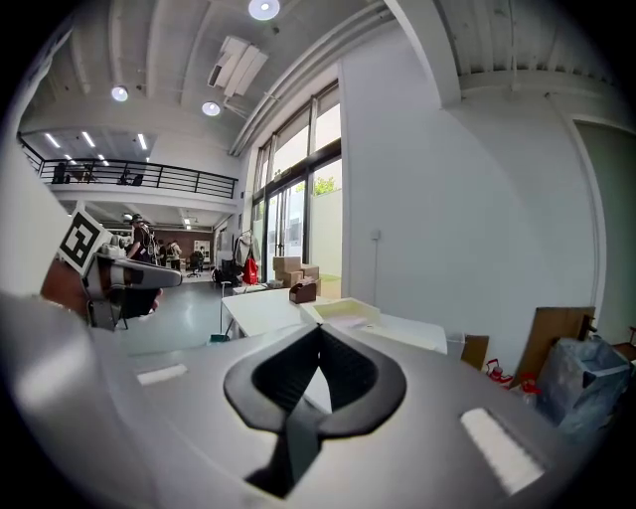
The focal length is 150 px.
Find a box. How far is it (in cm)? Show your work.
Location: (283, 263)
Opposite edges: (272, 264), (300, 264)
Size in pixels = 300 - 272 = 28 px
Actual size ~ 32.6 cm
Depth = focal length * actual size / size in pixels = 150 * 32.6 / 28 = 174.6 cm
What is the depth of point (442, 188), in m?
0.916
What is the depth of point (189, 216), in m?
4.904
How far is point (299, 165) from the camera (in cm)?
254.6
